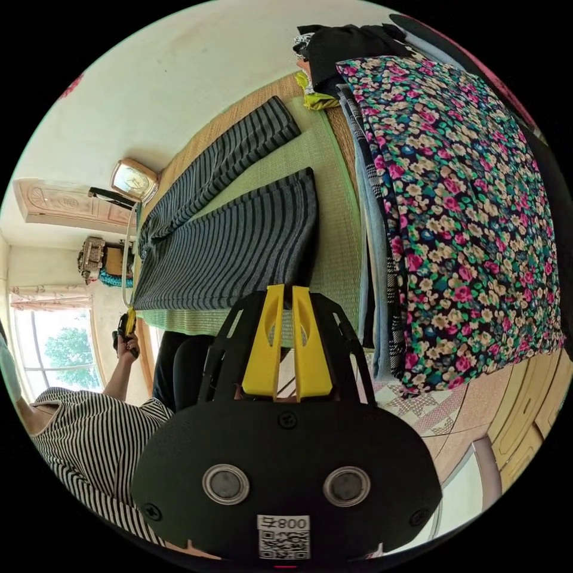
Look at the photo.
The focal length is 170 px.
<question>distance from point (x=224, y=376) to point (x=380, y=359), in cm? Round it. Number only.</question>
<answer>17</answer>
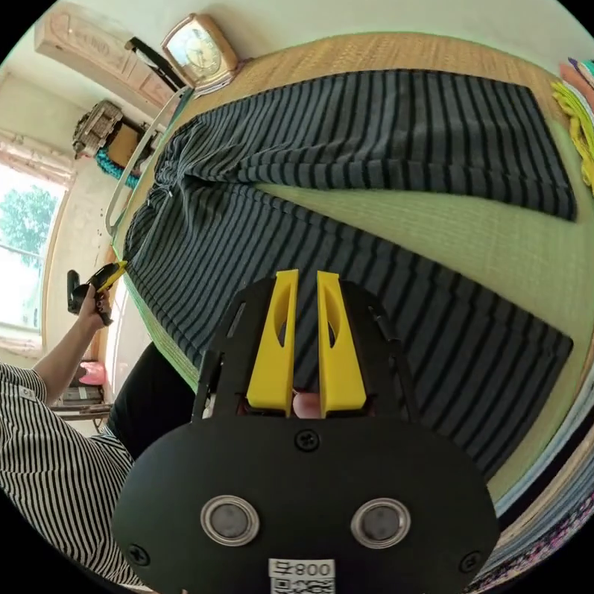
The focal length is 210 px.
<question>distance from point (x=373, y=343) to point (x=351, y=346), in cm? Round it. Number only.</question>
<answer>1</answer>
